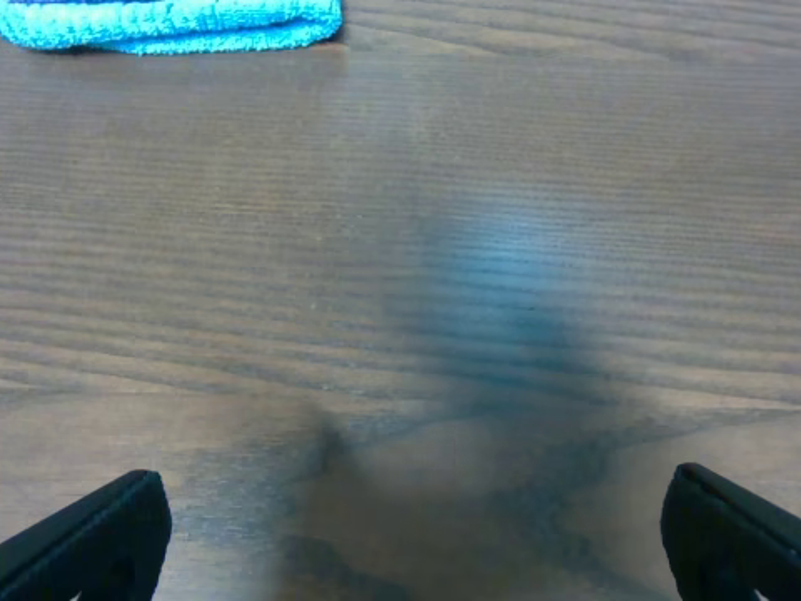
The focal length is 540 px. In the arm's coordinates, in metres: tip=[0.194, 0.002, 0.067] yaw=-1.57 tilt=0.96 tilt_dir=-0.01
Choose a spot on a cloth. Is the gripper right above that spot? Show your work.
Cloth: pixel (137, 25)
Where the gripper would land: (395, 538)
Error right in the picture ≈ -0.126 m
Error up in the picture ≈ 0.216 m
Picture right, in the arm's axes = (cos(yaw), sin(yaw)) = (cos(-1.57), sin(-1.57)) = (0.001, -1.000)
Picture up, in the arm's axes = (-sin(yaw), cos(yaw)) = (1.000, 0.001)
Move = error right × picture right + error up × picture up = -0.126 × (0.001, -1.000) + 0.216 × (1.000, 0.001) = (0.216, 0.126) m
Target = tip + move = (0.194, 0.002) + (0.216, 0.126) = (0.410, 0.128) m
Distance to move = √(0.216² + 0.126²) = 0.250 m
Lined up (within 0.02 m)? 0.250 ≥ 0.02, so no
